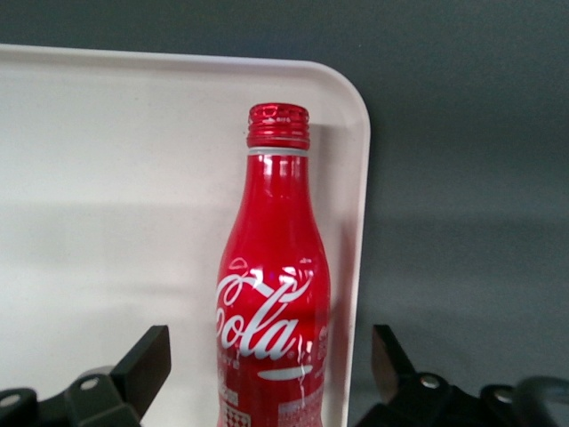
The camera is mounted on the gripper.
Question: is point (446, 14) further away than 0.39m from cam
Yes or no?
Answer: No

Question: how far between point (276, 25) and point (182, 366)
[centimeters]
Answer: I get 19.3cm.

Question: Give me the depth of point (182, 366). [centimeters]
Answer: Close to 19.1cm.

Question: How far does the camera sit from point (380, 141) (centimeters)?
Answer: Its depth is about 18.4cm.

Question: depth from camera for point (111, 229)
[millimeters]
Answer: Point (111, 229) sits about 187mm away.

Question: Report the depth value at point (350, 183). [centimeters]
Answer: Depth: 18.4cm.

